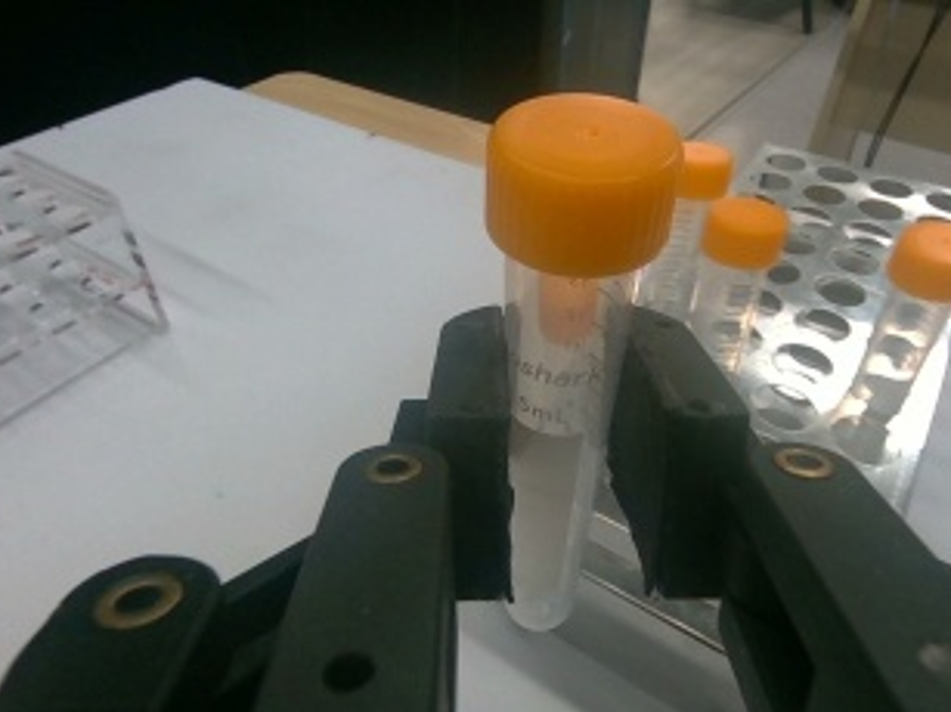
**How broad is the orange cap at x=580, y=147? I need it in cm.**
1.7 centimetres.

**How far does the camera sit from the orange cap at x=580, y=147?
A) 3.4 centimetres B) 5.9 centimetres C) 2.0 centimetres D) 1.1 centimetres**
B

